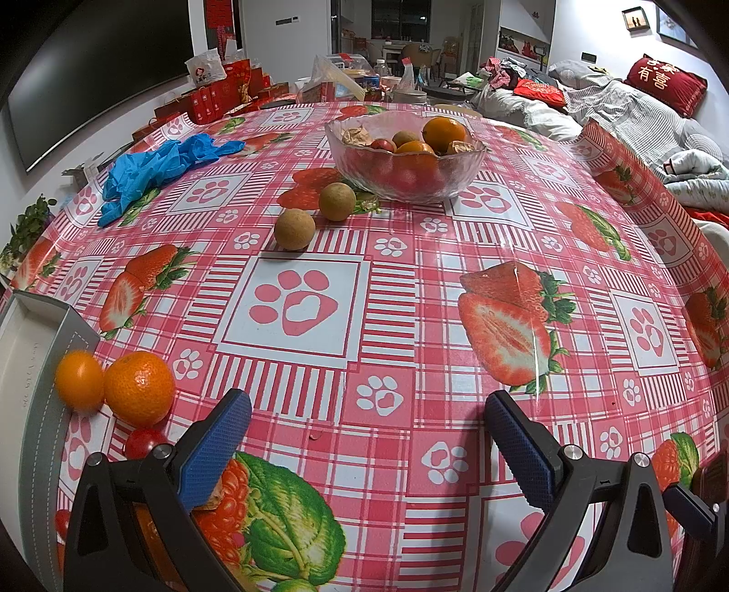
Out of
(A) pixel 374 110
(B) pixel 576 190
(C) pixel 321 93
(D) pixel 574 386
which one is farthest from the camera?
(C) pixel 321 93

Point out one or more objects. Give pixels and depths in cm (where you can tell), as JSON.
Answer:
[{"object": "smaller blurred orange fruit", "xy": [79, 380]}, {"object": "tablecloth", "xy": [456, 237], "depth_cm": 17.8}, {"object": "cherry tomato", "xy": [145, 443], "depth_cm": 7.9}, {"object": "glass bowl", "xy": [406, 180]}, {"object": "mandarin", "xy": [139, 387], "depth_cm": 8.6}, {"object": "grey box", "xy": [41, 410]}]

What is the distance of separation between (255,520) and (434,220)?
20.4cm

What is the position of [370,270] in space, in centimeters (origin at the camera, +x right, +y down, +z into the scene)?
(0.2, -2.3, 15.8)

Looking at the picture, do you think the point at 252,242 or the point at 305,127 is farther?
the point at 305,127

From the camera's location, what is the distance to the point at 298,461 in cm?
9.8

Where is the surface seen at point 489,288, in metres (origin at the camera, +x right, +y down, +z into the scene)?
(0.071, -0.014, 0.152)

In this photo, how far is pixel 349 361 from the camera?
12.5 cm

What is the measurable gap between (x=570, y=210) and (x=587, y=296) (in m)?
0.124

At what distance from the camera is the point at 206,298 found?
0.480ft

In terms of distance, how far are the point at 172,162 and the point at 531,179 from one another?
419 millimetres

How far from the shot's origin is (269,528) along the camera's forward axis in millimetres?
80

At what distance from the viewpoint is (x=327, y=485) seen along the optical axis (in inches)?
3.66

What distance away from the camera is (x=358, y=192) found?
0.209 metres

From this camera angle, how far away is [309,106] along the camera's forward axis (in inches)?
14.94

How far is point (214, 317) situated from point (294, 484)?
3.82 inches

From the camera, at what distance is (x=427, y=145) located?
0.631 feet

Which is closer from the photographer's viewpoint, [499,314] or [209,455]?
[209,455]
